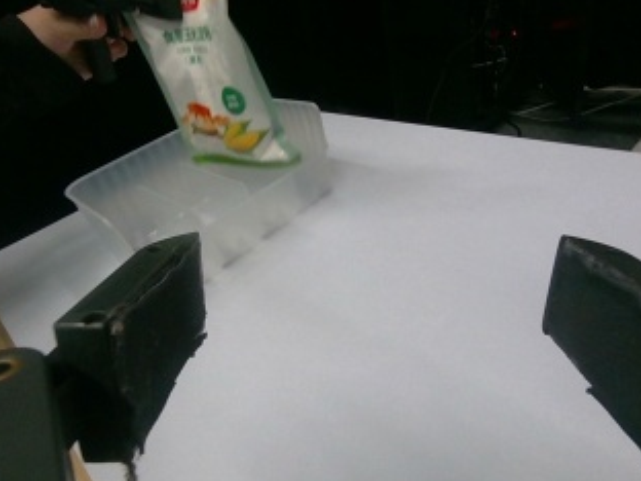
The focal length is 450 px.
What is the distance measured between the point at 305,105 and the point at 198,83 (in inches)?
4.52

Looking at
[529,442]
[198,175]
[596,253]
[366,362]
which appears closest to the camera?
[596,253]

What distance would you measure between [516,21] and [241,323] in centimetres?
201.0

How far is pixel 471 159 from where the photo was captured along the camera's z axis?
0.482m

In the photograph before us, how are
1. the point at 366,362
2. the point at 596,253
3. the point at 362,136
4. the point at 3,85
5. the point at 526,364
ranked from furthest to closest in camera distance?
the point at 362,136, the point at 3,85, the point at 366,362, the point at 526,364, the point at 596,253

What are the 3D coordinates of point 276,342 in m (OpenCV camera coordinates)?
(-0.032, 0.075, 0.331)

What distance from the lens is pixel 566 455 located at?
0.221 m

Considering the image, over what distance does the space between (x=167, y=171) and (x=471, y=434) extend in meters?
0.396

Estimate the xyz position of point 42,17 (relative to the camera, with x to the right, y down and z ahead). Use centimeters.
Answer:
(-25.0, -20.1, 40.3)

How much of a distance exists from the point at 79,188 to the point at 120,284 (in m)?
0.416

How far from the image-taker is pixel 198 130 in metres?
0.430

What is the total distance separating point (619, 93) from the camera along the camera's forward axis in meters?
1.875

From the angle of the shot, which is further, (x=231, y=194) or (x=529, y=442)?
(x=231, y=194)

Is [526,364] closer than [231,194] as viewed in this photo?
Yes

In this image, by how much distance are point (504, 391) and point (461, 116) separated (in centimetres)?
165.2

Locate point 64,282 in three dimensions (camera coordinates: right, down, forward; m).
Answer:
(-0.266, 0.044, 0.468)

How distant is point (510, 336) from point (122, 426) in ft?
0.886

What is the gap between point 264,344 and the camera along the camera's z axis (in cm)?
33.3

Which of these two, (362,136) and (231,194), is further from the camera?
(362,136)

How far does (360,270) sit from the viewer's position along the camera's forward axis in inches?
14.77

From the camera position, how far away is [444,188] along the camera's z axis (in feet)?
1.473

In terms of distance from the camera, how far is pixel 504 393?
25.6cm

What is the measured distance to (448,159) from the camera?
493mm
